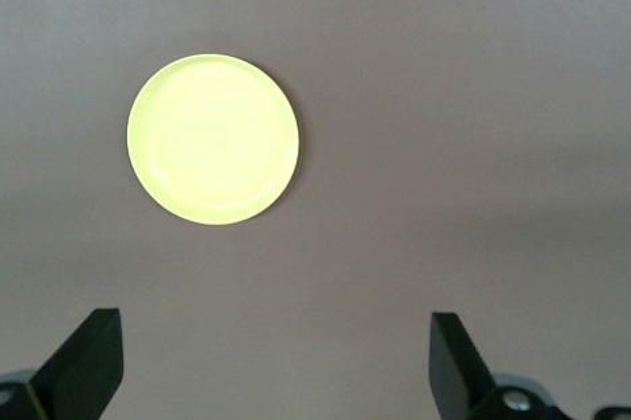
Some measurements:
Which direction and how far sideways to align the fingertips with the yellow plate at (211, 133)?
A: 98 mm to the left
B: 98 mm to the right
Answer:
A
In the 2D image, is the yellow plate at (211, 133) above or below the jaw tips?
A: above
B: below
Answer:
A
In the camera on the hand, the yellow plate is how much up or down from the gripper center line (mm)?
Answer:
14 mm up
